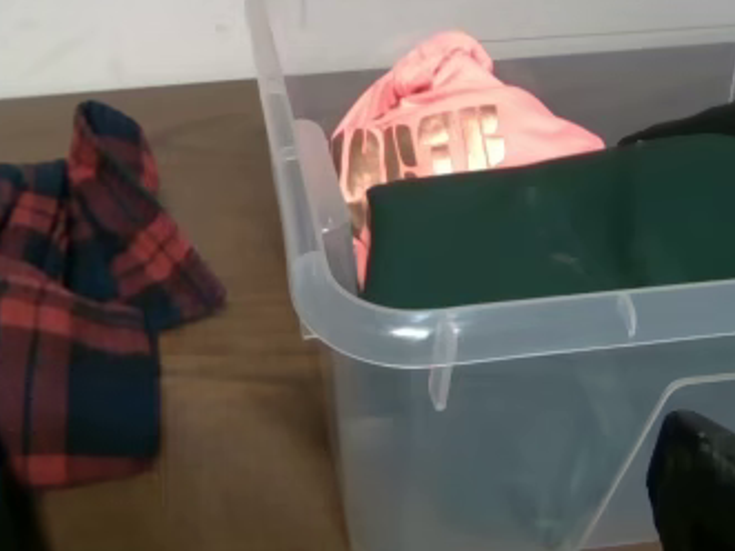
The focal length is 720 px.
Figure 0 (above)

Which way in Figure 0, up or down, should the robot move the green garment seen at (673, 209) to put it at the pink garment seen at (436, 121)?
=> up
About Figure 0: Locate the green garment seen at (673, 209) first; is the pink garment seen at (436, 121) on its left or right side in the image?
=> left
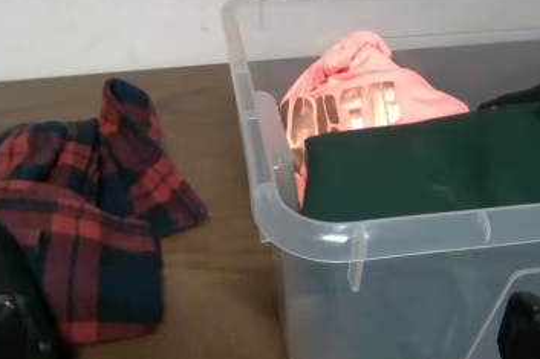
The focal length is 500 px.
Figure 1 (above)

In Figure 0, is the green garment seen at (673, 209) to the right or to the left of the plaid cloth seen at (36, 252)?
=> right
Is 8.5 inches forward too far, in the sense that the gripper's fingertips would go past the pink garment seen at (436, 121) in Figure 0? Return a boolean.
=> false
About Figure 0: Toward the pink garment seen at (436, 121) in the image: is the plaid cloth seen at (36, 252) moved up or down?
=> up
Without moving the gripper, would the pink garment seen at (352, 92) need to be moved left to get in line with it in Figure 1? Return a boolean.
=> true
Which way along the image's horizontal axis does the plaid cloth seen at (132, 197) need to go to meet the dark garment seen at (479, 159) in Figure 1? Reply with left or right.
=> right
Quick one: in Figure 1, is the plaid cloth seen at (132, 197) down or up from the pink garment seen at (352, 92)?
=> down
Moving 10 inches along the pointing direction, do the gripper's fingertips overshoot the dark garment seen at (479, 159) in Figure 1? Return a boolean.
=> true
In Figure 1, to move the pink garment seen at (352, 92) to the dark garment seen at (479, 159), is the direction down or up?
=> down
